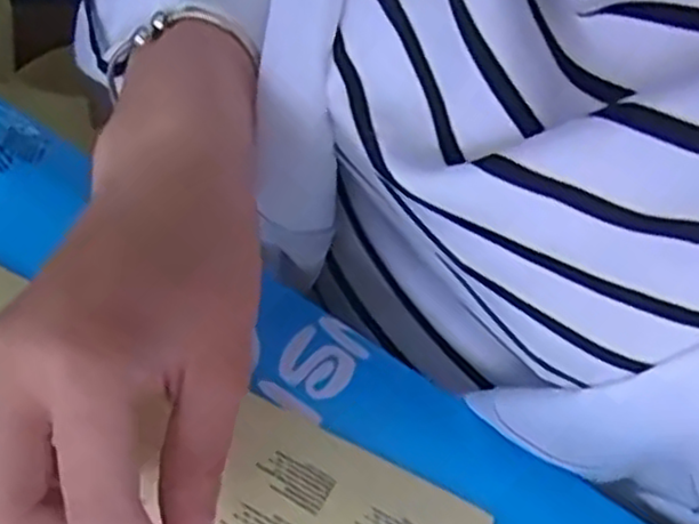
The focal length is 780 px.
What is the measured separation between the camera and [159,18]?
287 millimetres

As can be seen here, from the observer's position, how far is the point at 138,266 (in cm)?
19.5

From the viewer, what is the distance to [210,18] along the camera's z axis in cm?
28.7

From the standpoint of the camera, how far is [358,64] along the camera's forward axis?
243 mm

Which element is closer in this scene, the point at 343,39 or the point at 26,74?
the point at 343,39

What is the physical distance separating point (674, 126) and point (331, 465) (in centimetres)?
14.7

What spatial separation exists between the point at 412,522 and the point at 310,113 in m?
0.139

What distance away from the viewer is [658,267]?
196mm

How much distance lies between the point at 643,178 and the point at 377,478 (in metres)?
0.132

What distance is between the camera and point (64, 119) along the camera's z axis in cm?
93.3

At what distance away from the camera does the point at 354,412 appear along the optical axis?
287mm

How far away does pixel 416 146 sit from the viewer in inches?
9.09

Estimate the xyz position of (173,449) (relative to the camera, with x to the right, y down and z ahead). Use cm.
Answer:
(-4.9, 5.2, 20.8)

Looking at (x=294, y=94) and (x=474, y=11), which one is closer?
(x=474, y=11)

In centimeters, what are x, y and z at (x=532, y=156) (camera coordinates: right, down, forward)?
(4.4, -2.5, 20.5)

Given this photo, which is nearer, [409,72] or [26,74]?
[409,72]

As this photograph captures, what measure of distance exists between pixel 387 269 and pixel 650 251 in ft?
0.498

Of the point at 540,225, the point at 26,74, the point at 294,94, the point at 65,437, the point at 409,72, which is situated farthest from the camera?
the point at 26,74

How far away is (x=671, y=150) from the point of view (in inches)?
7.37

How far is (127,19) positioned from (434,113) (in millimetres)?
137

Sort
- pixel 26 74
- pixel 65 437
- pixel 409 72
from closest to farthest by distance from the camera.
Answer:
1. pixel 65 437
2. pixel 409 72
3. pixel 26 74

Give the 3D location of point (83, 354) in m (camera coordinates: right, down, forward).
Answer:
(-0.063, 0.022, 0.177)

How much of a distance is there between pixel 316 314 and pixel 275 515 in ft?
0.299
